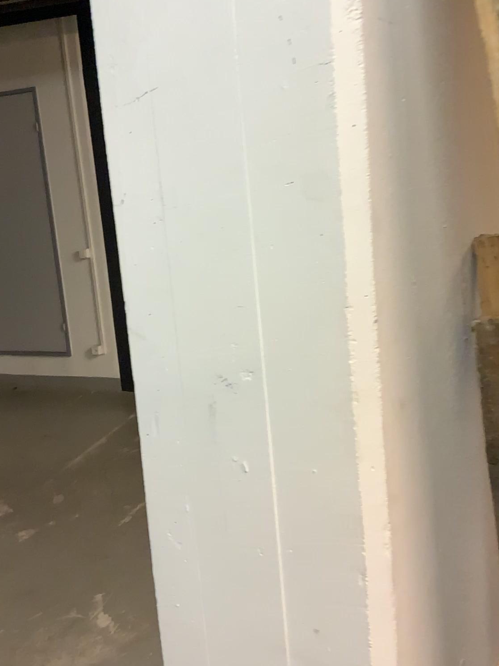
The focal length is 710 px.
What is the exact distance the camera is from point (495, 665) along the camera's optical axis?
1.09 meters

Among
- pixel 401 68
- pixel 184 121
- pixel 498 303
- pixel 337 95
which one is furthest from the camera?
pixel 498 303

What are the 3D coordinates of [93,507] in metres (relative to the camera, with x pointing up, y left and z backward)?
(-0.88, 0.79, -3.69)

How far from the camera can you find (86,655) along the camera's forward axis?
2534 millimetres

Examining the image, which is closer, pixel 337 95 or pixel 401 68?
pixel 337 95

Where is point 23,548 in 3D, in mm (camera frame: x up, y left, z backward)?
(-977, 1032, -3338)

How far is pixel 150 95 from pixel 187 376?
0.36 metres

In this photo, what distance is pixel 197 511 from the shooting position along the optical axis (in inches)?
38.4

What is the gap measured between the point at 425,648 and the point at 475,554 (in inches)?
6.8

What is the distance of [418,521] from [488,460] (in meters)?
0.15

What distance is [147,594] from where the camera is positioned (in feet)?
9.36

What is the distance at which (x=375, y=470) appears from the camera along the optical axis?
79 centimetres

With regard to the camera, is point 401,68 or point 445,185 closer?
point 401,68

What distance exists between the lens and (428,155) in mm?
829

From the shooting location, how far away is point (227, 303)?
863mm

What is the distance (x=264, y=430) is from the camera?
867 millimetres

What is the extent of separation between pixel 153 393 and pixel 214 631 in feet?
1.10

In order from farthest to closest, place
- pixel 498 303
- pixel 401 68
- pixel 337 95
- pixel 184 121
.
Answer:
pixel 498 303 → pixel 184 121 → pixel 401 68 → pixel 337 95

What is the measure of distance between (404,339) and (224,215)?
0.25m

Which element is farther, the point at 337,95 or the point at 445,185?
the point at 445,185

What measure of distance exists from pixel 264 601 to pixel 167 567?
179mm

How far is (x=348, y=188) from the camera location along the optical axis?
73 cm

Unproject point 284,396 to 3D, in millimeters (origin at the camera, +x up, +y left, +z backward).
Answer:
(-74, -41, -835)
